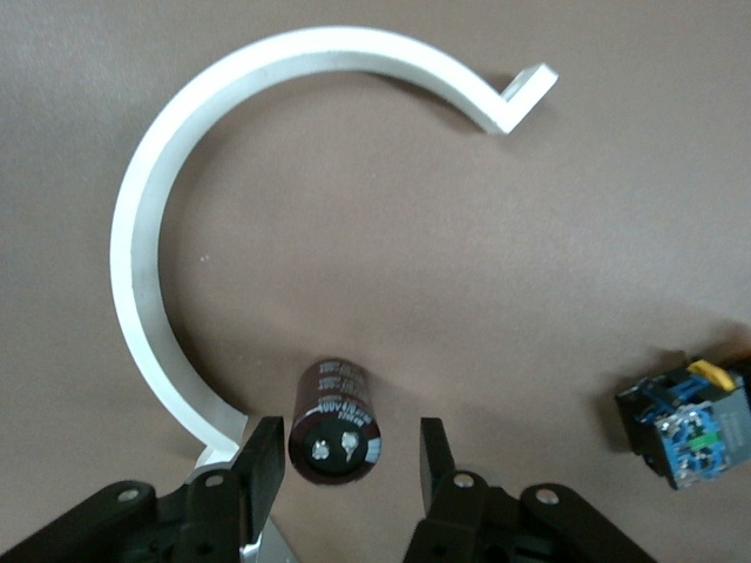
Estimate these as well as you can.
1. Taking the capacitor as the fixed target, in which direction, right or left, must the white C-shaped strip travel within the frame?
Right.
2. Fingers open to 1 cm. Is the capacitor too wide for them?
Yes.
3. On screen, must the white C-shaped strip move down or up to reach the capacitor?
Down.
